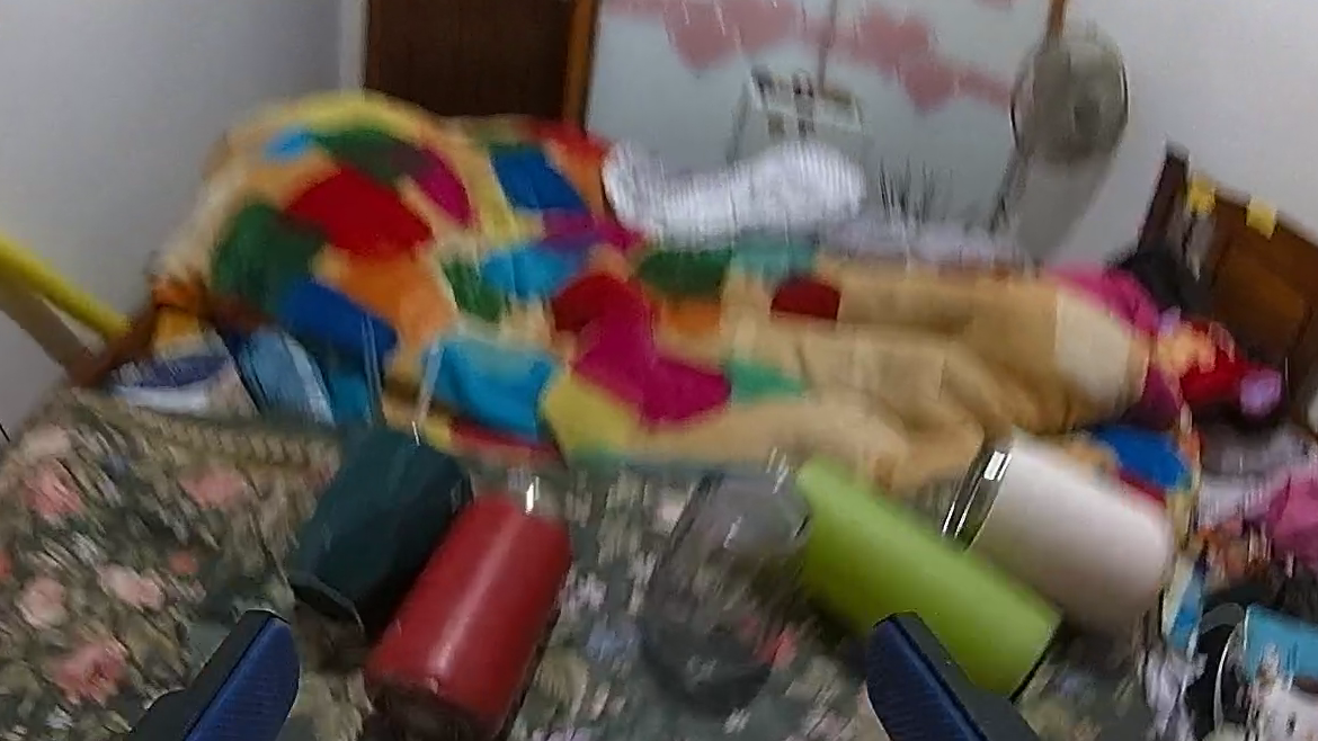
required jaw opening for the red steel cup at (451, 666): 2.3 in
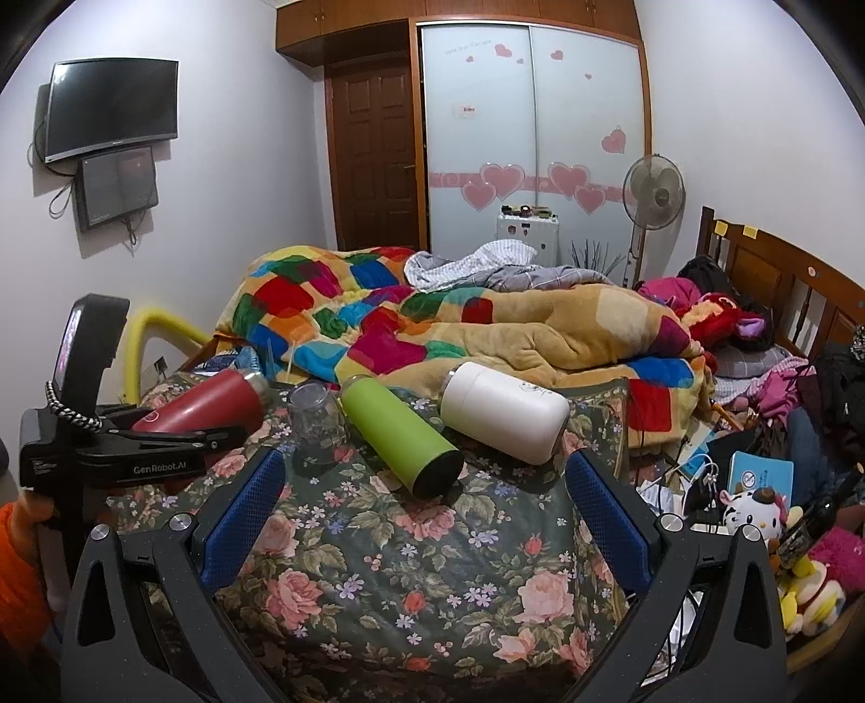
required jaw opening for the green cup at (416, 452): 2.3 in
